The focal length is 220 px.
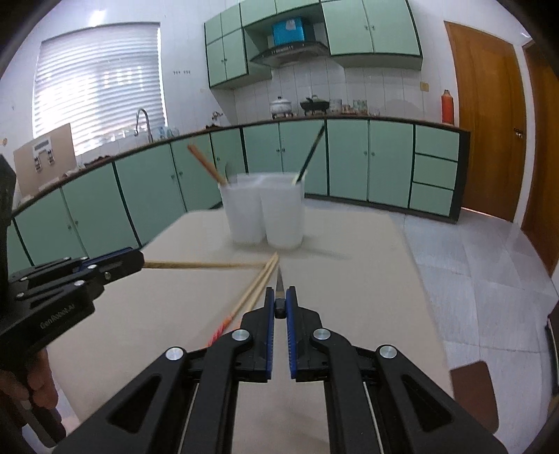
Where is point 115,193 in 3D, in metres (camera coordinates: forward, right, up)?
(1.148, -1.147, 0.309)

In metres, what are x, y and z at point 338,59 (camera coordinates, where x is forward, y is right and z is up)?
(1.344, 0.518, 1.569)

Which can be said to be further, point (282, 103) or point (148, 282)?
point (282, 103)

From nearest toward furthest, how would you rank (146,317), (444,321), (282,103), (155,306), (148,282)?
(146,317) → (155,306) → (148,282) → (444,321) → (282,103)

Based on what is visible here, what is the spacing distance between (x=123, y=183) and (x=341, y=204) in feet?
5.79

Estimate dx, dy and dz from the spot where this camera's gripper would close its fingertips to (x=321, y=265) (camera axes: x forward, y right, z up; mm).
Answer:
(205, 65, -8)

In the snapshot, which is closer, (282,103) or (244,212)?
(244,212)

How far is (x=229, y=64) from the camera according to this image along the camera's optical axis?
176.8 cm

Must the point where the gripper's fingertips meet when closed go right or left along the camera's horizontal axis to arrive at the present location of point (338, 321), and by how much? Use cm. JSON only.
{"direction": "right", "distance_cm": 6.9}

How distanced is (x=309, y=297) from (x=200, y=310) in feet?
0.50

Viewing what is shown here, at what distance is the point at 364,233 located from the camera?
405 mm

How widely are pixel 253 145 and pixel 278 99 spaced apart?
0.57 metres

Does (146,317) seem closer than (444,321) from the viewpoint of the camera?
Yes

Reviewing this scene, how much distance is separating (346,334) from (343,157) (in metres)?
1.69

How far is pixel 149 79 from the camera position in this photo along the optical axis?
1.43 m

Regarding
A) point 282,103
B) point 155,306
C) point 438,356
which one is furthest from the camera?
point 282,103

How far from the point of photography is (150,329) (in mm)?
239

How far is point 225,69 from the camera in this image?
5.984 ft

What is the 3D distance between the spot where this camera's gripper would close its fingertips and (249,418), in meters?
0.13

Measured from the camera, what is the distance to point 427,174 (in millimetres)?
1303

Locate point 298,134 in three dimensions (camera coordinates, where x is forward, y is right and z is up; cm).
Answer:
(175.9, 17.1, 92.1)

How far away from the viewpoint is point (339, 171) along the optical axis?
1733 millimetres

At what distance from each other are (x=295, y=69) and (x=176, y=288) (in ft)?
8.37

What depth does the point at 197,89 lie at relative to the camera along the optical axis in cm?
195.2

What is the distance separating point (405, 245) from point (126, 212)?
1631mm

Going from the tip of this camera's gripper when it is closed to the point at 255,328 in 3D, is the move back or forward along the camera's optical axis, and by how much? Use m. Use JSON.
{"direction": "back", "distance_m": 0.045}

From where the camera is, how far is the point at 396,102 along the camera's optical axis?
5.067 ft
